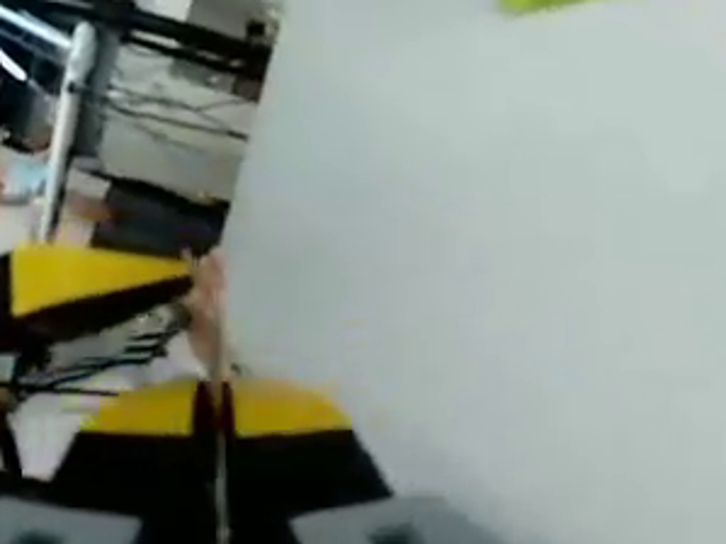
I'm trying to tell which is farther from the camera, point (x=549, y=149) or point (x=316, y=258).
point (x=316, y=258)
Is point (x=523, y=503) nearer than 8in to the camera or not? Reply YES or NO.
YES
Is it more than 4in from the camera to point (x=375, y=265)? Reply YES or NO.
YES
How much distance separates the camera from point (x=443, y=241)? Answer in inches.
about 9.2in
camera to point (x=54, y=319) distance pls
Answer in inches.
about 4.5in
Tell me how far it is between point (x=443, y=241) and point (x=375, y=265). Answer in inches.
about 2.0in
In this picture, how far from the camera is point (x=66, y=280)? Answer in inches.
about 4.6in
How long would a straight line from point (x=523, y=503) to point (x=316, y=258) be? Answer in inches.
about 8.0in
